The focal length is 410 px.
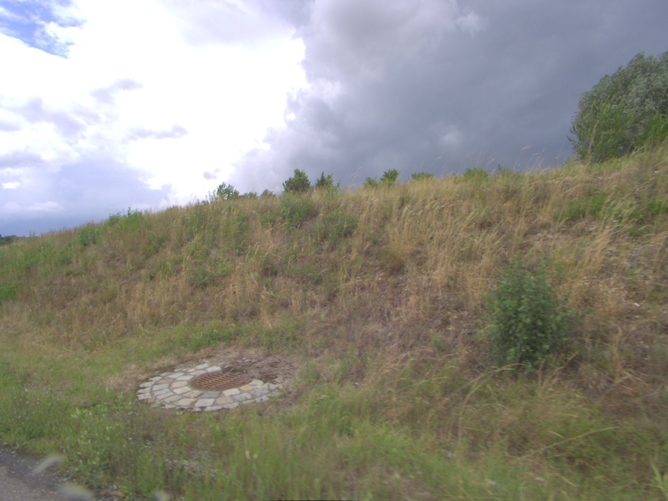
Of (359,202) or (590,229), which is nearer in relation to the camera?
(590,229)

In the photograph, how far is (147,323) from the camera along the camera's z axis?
8.06 meters

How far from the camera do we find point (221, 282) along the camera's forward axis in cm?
856

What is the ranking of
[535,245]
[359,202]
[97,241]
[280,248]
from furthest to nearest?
[97,241] → [359,202] → [280,248] → [535,245]

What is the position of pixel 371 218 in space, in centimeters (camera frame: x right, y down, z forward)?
(79, -65, 884)

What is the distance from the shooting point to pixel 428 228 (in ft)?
25.9

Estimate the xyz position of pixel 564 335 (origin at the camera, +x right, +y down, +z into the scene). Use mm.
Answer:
(2552, 906, 4705)

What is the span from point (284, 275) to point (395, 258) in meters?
2.28

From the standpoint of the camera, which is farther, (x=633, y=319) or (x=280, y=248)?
(x=280, y=248)

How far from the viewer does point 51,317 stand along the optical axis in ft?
33.0

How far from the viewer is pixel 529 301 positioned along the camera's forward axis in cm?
476

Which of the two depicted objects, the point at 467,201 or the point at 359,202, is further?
the point at 359,202

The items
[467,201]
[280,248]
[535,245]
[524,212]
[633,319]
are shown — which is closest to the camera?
[633,319]

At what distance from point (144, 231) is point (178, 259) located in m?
3.75

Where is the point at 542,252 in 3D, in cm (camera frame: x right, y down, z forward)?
(320, 3, 652)

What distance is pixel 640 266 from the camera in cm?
567

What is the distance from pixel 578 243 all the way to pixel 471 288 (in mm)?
1808

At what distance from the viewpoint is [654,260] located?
5.74 meters

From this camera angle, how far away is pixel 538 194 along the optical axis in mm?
7750

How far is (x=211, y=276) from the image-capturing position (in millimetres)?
8835

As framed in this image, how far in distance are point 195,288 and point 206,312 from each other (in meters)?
1.23

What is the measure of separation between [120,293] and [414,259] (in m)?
7.02

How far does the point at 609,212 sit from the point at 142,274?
10070 millimetres
